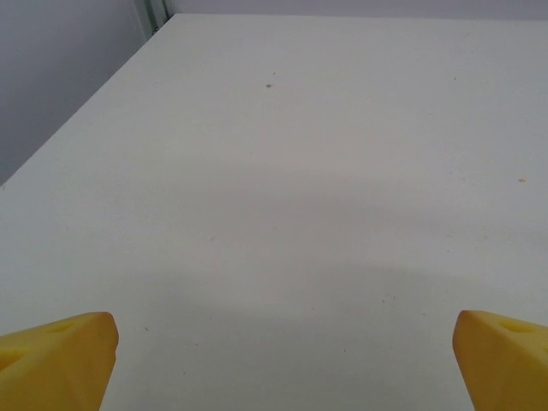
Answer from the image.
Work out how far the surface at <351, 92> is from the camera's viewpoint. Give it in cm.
27.4
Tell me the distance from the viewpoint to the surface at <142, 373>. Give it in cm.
13.9
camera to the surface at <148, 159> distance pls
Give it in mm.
229
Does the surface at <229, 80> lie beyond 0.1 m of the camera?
yep
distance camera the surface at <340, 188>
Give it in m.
0.204
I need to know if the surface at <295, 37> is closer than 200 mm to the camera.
nope
